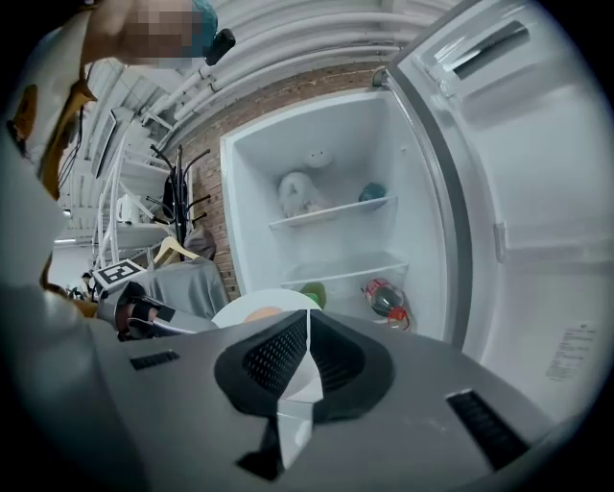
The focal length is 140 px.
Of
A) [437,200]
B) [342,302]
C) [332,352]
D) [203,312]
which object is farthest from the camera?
[342,302]

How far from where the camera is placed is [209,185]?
103.2cm

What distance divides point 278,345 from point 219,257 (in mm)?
1170

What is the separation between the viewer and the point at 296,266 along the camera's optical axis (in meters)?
0.662

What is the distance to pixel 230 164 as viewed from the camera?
0.328 m

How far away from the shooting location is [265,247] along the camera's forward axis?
424 millimetres

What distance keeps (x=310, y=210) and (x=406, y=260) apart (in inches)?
15.96

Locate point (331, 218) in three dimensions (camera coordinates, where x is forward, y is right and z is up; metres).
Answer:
(0.695, 0.119, 0.123)

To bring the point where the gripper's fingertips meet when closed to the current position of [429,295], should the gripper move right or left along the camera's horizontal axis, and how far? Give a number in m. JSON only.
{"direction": "right", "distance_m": 0.313}

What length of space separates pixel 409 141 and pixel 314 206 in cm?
41.3

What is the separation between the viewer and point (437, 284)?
0.823 ft

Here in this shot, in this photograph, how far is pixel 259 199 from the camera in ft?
1.438

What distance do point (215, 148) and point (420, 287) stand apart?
5.300 feet

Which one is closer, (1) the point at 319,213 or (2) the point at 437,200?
(2) the point at 437,200

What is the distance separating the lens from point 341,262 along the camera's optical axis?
69.5 cm

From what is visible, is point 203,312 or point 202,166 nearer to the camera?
point 203,312

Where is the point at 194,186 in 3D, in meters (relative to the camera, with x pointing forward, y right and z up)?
(1.077, -1.024, 0.519)

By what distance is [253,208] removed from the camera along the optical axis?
39.9cm

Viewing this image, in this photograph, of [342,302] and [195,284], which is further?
[342,302]

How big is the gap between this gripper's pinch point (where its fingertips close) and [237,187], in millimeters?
349

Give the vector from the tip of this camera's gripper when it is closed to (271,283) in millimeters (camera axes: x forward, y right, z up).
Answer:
(310, -100, -66)

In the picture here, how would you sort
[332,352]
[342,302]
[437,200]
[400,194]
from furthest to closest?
[342,302]
[400,194]
[437,200]
[332,352]

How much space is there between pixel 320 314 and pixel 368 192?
1.559 feet

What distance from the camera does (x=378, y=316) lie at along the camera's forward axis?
461 millimetres

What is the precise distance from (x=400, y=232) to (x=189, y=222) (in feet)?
2.847

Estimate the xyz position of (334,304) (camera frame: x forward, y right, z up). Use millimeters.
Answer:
(678, 135, -297)

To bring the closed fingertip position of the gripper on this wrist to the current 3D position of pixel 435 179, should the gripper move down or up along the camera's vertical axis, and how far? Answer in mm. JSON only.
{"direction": "up", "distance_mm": 172}
